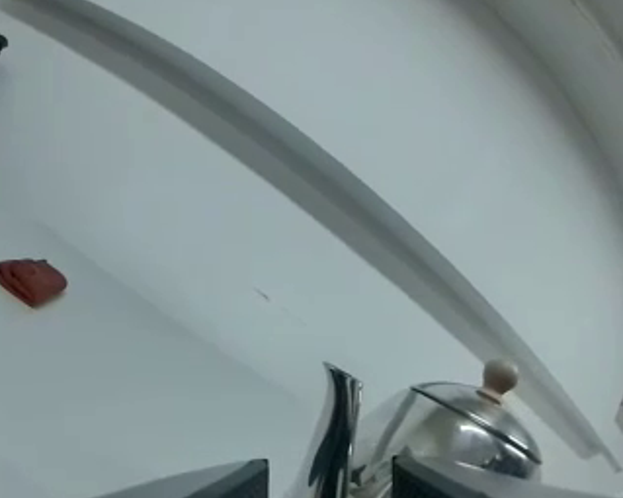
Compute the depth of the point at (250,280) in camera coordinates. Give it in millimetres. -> around 993 millimetres
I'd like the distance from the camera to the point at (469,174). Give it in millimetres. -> around 1118 millimetres
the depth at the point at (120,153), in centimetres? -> around 97.1 centimetres
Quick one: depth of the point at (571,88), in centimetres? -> around 143.3 centimetres
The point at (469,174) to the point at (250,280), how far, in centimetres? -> around 94.3 centimetres
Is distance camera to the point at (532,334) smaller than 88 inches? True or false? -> true
